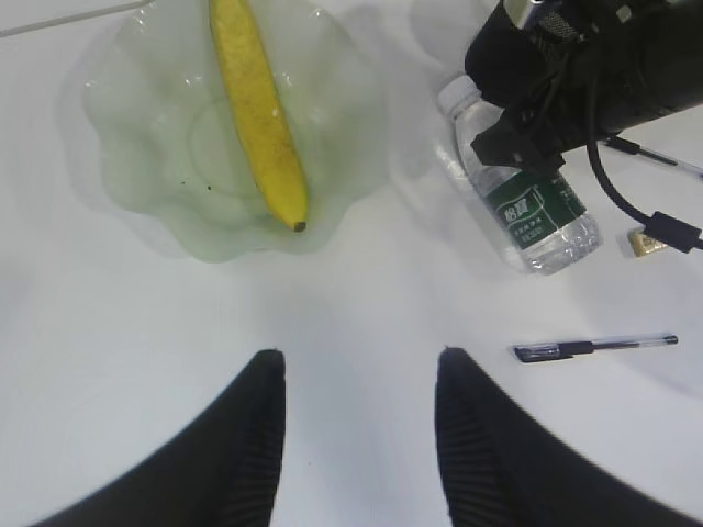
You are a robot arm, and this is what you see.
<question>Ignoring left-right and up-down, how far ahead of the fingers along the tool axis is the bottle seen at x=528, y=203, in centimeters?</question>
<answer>30.6 centimeters</answer>
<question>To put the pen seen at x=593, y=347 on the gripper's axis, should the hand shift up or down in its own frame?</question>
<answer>down</answer>
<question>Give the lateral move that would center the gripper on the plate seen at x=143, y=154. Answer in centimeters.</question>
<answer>left: 15.9 centimeters</answer>
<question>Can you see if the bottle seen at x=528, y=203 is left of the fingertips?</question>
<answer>no</answer>
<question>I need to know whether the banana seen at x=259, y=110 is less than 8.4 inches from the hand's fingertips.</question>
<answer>no</answer>
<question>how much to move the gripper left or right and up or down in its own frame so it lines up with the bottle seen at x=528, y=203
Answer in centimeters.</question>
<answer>right: 13.3 centimeters, then down: 4.8 centimeters</answer>
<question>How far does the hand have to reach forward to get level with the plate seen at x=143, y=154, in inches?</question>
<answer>11.7 inches</answer>
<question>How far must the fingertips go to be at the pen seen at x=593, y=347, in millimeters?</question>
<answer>393 millimeters</answer>
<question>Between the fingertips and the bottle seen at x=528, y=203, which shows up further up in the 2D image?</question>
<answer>the bottle seen at x=528, y=203</answer>
